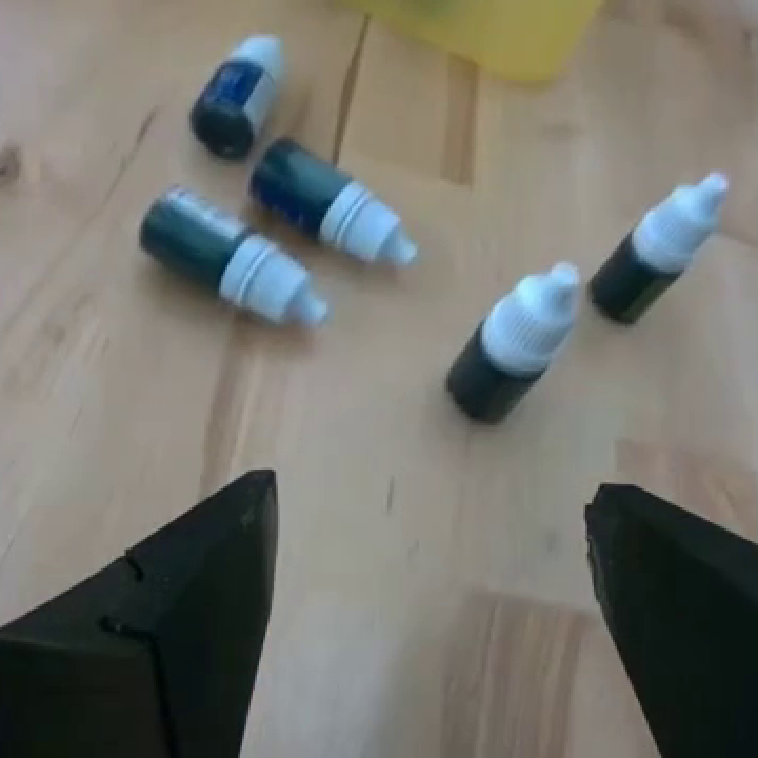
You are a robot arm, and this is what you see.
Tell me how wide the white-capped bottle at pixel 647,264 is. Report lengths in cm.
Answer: 1.7 cm
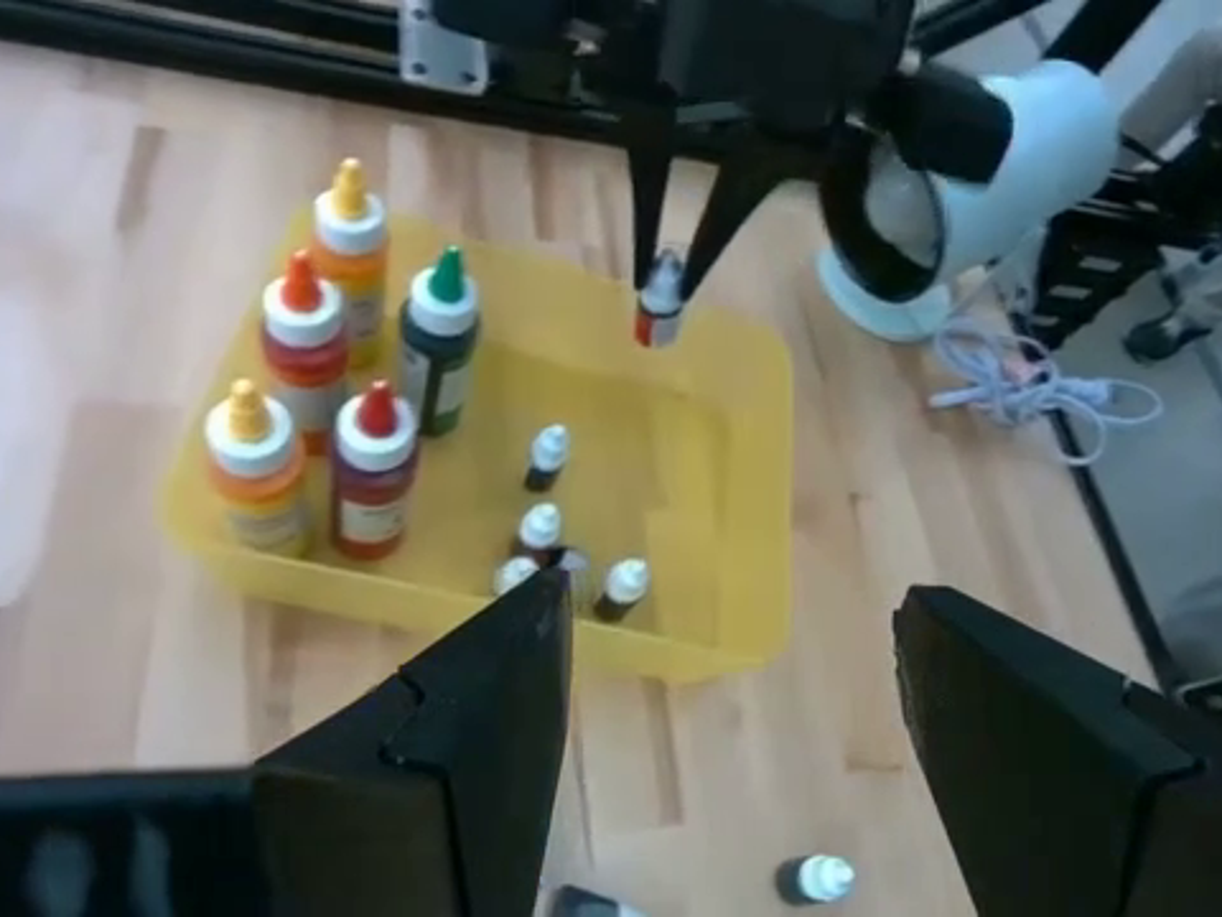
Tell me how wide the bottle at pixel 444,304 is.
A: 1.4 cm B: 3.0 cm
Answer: B
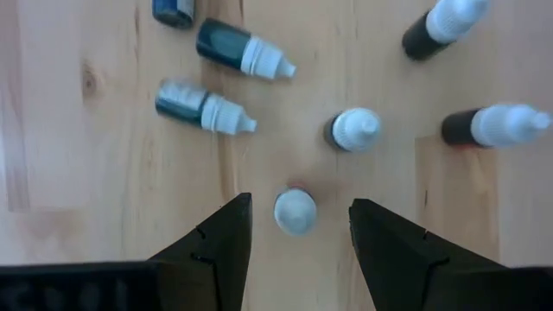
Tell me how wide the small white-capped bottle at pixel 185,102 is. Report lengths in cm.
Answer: 1.7 cm
